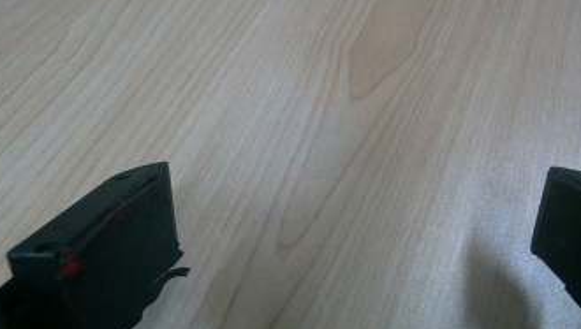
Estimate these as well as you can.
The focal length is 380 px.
Between the surface at column 456, row 7 and the surface at column 439, row 115, the one that lies farther from the camera is the surface at column 456, row 7.
Along the camera's viewing axis, the surface at column 456, row 6 is 151 millimeters out.
Measured from the camera, the surface at column 217, row 46 is 156 millimeters away.
The surface at column 550, row 307 lies at roughly 93 millimeters from the camera.
The surface at column 368, row 310 lies at a distance from the surface at column 472, row 97 of about 81 millimeters.
